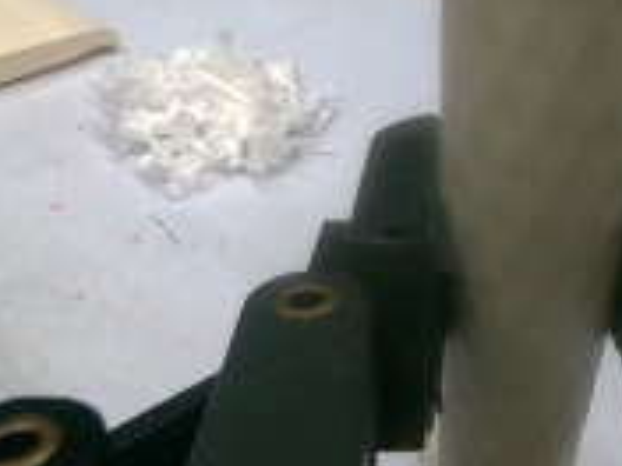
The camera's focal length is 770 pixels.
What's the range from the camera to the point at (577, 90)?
About 6.9 cm from the camera.

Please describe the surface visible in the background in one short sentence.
The background is a pale, flat surface with a few small dark and reddish marks.

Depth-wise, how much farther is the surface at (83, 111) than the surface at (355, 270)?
My estimate is 34.6 cm.

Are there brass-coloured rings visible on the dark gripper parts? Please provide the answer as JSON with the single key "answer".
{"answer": "yes"}

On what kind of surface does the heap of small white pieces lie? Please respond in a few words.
On a pale, flat surface

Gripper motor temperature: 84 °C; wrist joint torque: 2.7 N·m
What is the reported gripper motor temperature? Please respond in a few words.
84 °C

